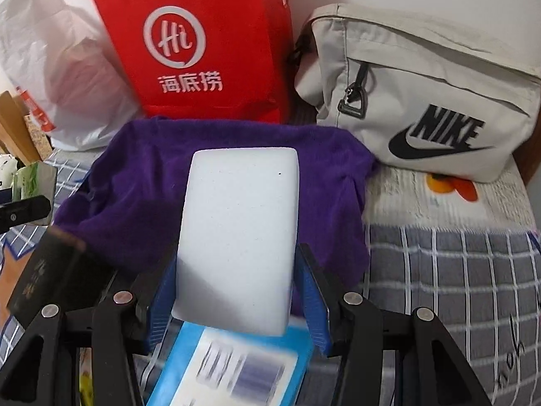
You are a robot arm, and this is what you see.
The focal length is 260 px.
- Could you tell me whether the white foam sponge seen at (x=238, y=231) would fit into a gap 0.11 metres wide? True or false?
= true
